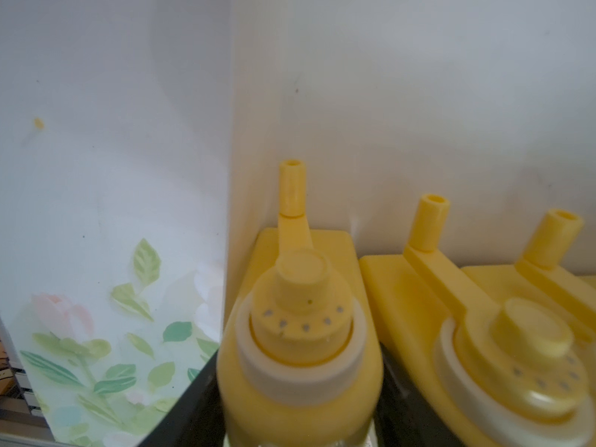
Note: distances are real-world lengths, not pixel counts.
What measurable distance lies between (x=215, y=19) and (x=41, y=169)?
113 millimetres

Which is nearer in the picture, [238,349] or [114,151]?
[238,349]

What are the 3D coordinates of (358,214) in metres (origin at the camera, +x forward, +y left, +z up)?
(0.123, -0.030, 0.004)

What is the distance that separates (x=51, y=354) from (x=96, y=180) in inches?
6.19

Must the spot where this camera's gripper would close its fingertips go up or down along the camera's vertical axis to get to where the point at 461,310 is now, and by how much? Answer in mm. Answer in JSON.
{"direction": "up", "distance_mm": 24}

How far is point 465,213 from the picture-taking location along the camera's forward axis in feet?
0.390

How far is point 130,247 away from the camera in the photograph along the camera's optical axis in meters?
0.145

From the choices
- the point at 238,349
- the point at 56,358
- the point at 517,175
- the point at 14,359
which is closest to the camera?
the point at 238,349

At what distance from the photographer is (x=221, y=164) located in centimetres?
11.8

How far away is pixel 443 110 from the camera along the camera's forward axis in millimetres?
99

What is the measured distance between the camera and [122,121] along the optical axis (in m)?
0.113

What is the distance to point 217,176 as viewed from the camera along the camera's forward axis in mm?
121

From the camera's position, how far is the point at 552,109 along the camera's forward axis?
3.80 inches

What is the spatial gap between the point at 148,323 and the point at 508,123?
226 millimetres

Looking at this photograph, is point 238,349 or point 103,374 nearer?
point 238,349

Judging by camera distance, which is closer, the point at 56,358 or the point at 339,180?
the point at 339,180

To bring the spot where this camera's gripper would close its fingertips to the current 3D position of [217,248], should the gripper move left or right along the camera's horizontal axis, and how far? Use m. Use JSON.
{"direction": "left", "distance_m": 0.047}

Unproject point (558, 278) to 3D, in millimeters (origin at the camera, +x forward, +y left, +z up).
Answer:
(91, -97, -19)

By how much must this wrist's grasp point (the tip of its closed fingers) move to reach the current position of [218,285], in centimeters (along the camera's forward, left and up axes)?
(5.7, 5.0, 1.3)

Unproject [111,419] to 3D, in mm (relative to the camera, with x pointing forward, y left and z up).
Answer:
(236, 168, -166)

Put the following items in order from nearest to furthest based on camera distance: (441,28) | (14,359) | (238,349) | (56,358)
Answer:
(238,349) → (441,28) → (56,358) → (14,359)

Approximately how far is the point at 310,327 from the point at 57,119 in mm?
141

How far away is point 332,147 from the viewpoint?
110 mm

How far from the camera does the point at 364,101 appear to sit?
0.329ft

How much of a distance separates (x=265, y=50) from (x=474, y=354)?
0.114 metres

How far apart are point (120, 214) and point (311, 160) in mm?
105

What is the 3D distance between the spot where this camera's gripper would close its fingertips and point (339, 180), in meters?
0.072
